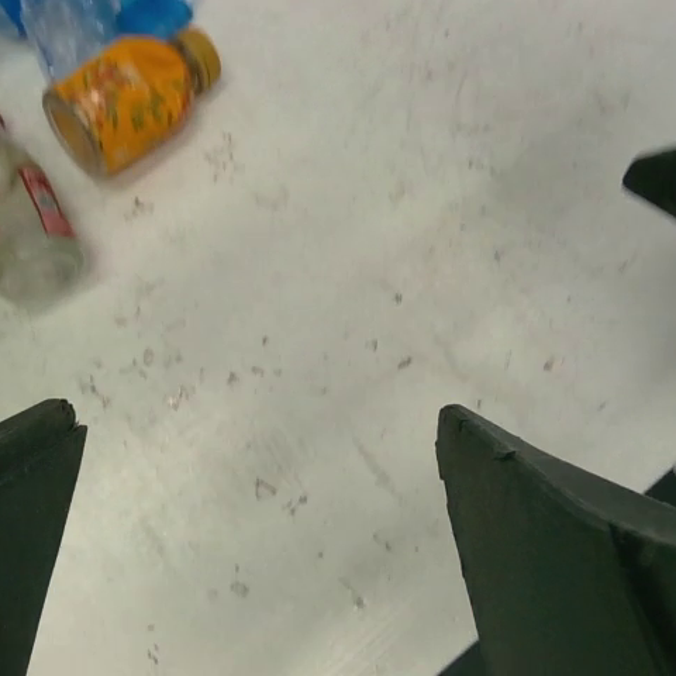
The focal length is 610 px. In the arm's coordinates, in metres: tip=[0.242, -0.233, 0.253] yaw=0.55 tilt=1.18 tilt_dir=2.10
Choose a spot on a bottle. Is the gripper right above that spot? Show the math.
Bottle: pixel (19, 233)
Spot straight below the gripper: (251, 483)
Gap right in the image: about -0.137 m
Gap up in the image: about 0.136 m
Image right, in the arm's axes = (cos(yaw), sin(yaw)) = (cos(0.55), sin(0.55)) = (0.853, 0.523)
Image up, in the arm's axes = (-sin(yaw), cos(yaw)) = (-0.523, 0.853)
Move = gap right * image right + gap up * image up = -0.137 * (0.853, 0.523) + 0.136 * (-0.523, 0.853) = (-0.188, 0.044) m
Goal = tip + move = (0.242, -0.233) + (-0.188, 0.044) = (0.054, -0.189) m
Length of the move = sqrt((-0.188)^2 + 0.044^2) = 0.193 m
Lined up (within 0.02 m)? 0.193 >= 0.02, so no
